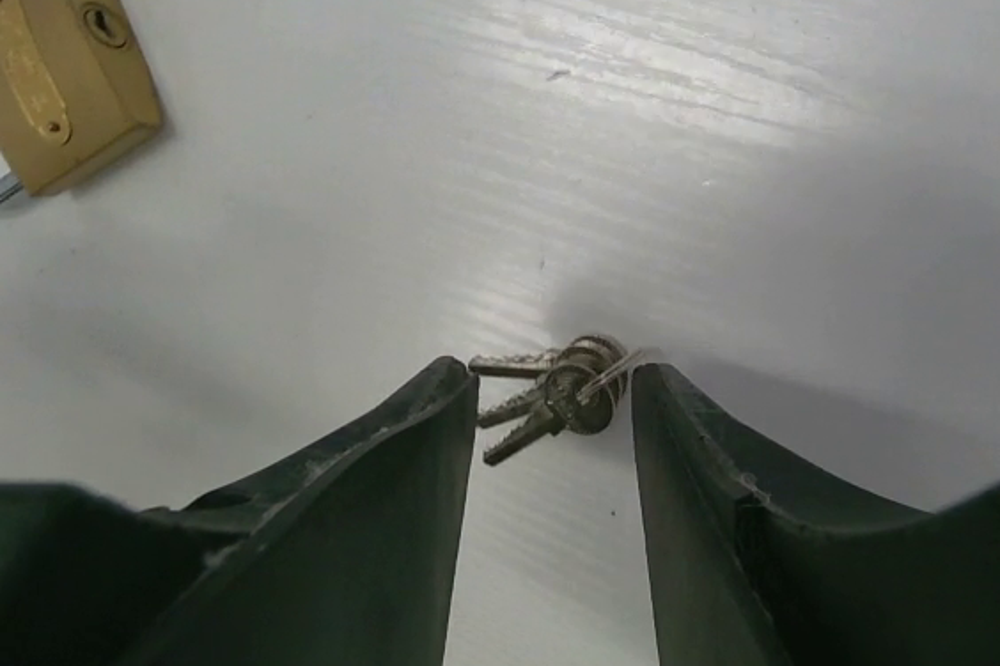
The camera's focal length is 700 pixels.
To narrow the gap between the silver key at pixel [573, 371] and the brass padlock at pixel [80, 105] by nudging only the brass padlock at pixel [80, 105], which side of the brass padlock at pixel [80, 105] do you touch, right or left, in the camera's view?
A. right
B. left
B
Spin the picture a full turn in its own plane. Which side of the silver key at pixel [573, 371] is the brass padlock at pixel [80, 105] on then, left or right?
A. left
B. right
A
